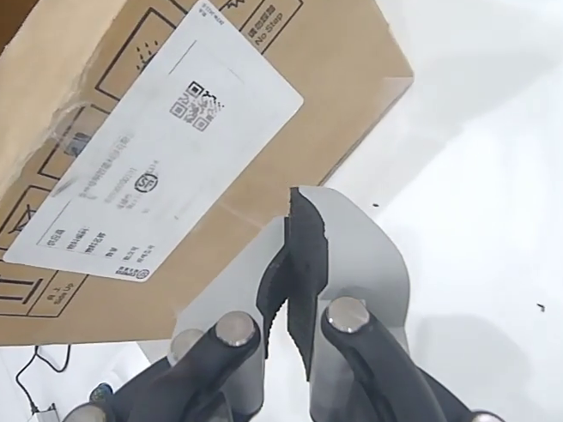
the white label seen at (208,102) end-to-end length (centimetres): 12.5
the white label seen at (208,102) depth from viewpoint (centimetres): 16.7
